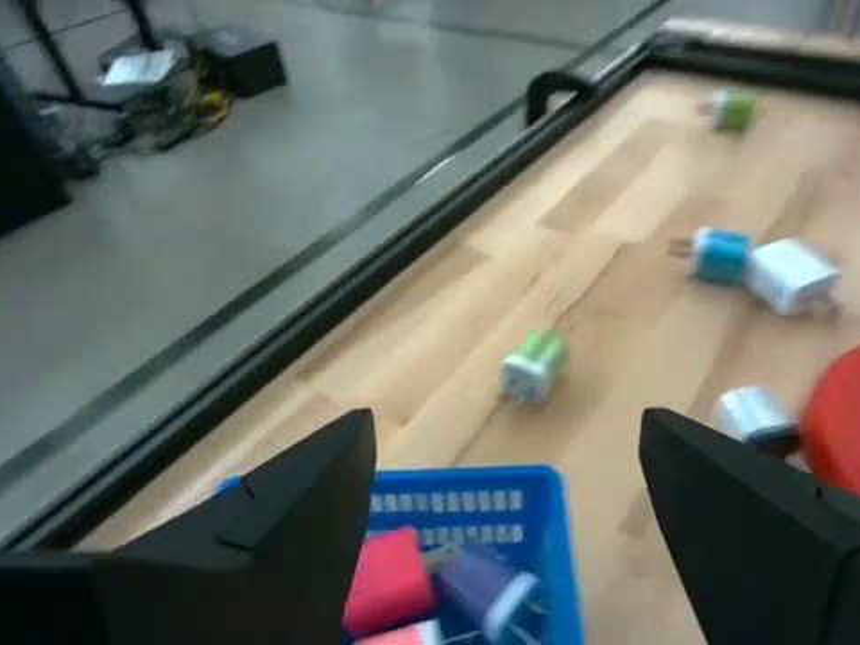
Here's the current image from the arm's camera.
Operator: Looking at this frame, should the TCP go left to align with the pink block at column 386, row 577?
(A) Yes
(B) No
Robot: (A)
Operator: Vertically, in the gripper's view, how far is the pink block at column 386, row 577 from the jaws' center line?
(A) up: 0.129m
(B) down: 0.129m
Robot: (B)
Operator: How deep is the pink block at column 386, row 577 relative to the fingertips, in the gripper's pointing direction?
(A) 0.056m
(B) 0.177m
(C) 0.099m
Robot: (C)
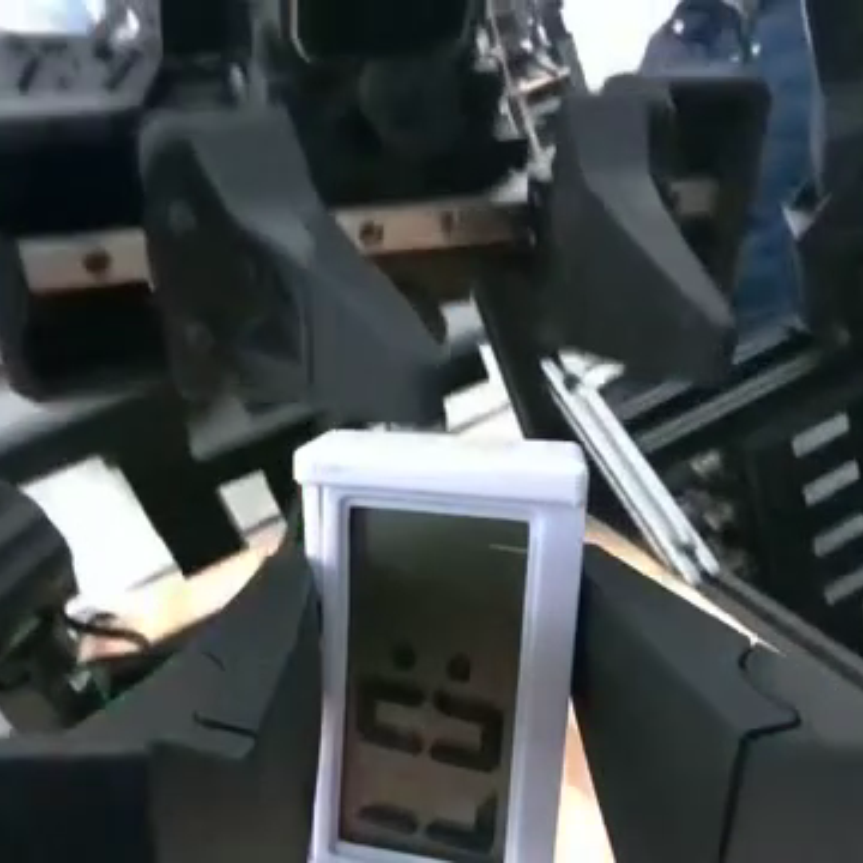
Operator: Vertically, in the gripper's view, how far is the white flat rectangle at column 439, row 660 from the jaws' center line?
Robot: down: 0.003m
